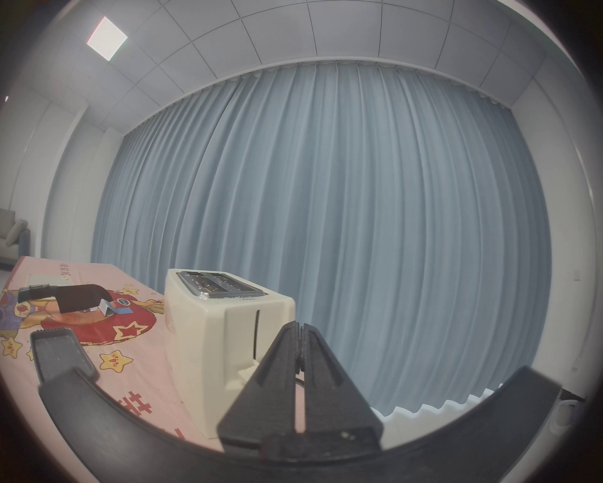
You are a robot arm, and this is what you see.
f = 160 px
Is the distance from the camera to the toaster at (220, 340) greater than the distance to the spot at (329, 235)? no
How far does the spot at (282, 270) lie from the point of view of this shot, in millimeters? 840 millimeters
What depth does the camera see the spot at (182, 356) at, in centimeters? 11.5 centimeters
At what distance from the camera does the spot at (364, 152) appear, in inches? 34.2 inches
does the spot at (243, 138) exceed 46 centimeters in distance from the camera yes
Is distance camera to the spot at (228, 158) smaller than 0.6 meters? no
